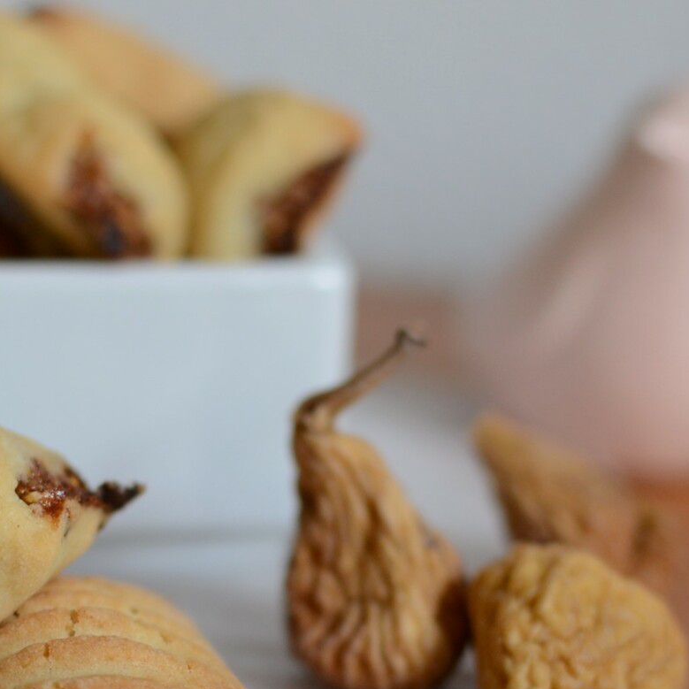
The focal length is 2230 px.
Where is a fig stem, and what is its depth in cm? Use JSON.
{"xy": [353, 386], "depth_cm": 33.0}
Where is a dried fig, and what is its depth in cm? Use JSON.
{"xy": [366, 562], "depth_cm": 33.5}
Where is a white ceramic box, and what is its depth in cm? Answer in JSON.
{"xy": [26, 372], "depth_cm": 37.4}
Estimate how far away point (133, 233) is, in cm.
37.1
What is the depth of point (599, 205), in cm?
45.5
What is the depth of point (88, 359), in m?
0.376
